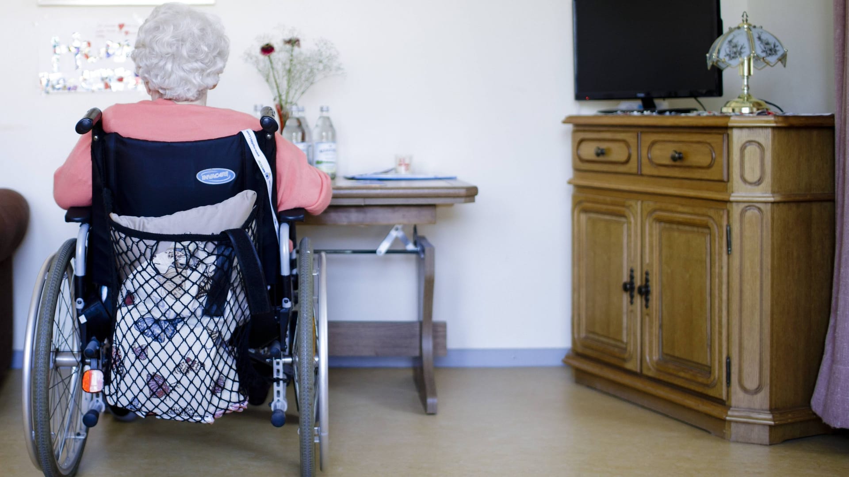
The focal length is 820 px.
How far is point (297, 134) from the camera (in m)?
3.039
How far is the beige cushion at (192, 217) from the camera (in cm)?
199.0
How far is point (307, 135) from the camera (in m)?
3.088
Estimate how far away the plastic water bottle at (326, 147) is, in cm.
300.4
